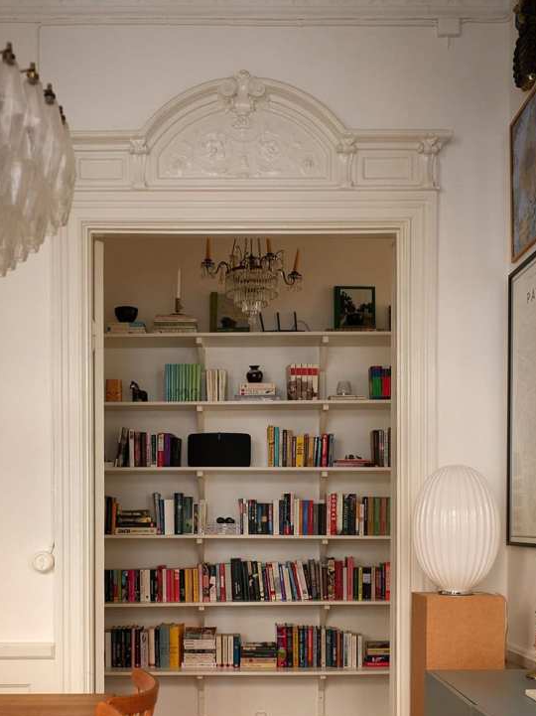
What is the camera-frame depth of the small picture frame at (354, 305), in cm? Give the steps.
Edge pixels: (354, 285), (354, 330)
Physical span across the view: about 25.8 cm
Span in the image = 330 - 285 = 45 px
Focal length: about 890 px
Depth = focal length * physical span / span in the image = 890 * 25.8 / 45 = 510.3 cm
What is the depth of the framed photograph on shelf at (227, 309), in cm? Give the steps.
Edge pixels: (209, 317), (248, 317)
Physical span across the view: about 22.9 cm
Span in the image = 248 - 209 = 39 px
Depth = focal length * physical span / span in the image = 890 * 22.9 / 39 = 522.6 cm
